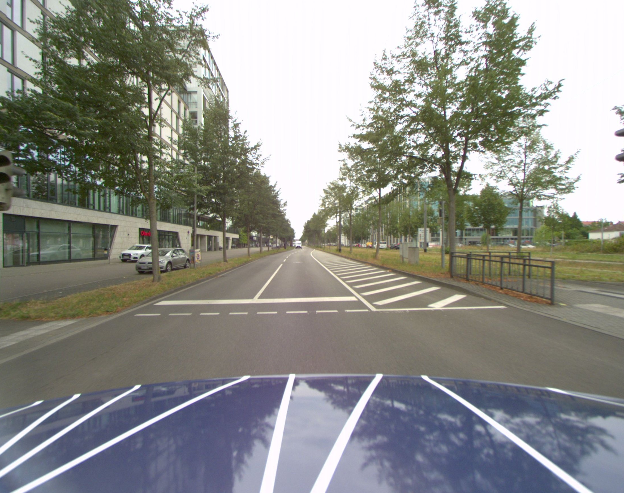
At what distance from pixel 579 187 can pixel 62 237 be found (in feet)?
128

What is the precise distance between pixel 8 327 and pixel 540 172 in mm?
27158

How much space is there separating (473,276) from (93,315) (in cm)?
1177

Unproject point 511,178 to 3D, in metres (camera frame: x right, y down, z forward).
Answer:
(15.29, -5.24, 21.21)

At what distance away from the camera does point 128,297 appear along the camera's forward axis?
750cm

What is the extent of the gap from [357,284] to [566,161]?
817 inches

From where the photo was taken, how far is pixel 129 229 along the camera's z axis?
27.1 metres

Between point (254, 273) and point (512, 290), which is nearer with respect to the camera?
point (512, 290)

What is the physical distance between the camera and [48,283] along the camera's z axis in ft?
35.9

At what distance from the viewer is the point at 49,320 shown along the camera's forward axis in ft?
17.9

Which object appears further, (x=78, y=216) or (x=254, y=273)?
(x=78, y=216)

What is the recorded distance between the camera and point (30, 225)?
17082 millimetres

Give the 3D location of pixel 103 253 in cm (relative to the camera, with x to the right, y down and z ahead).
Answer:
(-2071, 63, 2397)

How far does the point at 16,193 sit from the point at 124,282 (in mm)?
14314

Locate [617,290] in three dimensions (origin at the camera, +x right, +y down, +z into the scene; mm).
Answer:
(8768, 1258, 8170)

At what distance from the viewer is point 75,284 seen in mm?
10918

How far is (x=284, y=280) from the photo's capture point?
11913mm

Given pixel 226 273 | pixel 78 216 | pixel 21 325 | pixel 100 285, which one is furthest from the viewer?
pixel 78 216

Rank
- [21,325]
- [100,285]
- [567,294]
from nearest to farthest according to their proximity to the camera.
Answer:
[21,325]
[567,294]
[100,285]

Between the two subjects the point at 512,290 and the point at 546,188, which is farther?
the point at 546,188

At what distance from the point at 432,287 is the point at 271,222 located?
35383 millimetres

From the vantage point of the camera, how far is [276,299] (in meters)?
7.95

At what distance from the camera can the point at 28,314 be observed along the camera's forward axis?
577 cm
